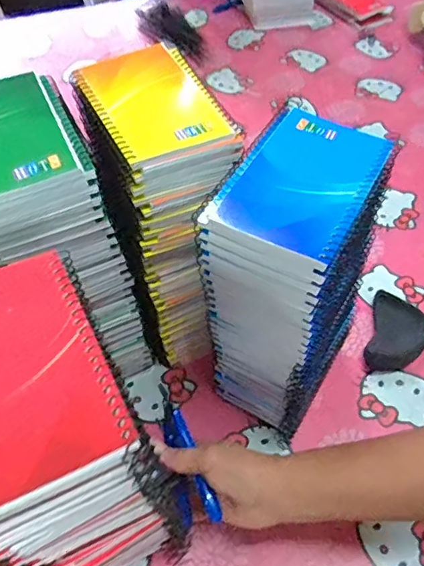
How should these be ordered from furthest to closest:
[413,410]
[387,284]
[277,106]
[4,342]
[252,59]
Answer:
[252,59] → [277,106] → [387,284] → [413,410] → [4,342]

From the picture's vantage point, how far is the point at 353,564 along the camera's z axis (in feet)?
1.461

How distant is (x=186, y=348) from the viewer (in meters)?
0.553

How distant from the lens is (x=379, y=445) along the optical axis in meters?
0.363

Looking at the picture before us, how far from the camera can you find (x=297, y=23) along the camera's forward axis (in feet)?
3.447

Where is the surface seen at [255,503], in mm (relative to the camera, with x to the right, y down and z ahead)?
(34, 169, 381)

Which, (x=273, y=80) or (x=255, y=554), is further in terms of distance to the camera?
(x=273, y=80)

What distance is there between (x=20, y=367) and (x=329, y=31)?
1.018 m

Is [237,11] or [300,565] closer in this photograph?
[300,565]

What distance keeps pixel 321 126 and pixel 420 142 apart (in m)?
0.491

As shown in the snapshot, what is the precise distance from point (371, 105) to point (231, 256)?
2.171 feet

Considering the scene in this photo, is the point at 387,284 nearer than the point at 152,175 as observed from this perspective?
No

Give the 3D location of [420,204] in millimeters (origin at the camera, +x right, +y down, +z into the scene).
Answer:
(306, -115, 713)

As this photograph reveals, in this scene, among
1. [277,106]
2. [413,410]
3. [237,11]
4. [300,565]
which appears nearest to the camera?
[300,565]

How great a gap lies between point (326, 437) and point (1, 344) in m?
0.359

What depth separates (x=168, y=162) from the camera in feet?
1.263

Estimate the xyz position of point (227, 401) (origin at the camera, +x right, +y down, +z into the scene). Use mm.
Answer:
(17, 128, 540)

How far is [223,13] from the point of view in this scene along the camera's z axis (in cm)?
106.6

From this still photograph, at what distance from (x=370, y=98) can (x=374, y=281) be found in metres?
0.414

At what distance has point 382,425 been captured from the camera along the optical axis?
52.0 centimetres

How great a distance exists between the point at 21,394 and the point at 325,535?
1.111 feet

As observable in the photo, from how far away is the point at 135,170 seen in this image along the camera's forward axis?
367 mm

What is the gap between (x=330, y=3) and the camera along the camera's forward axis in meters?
1.060
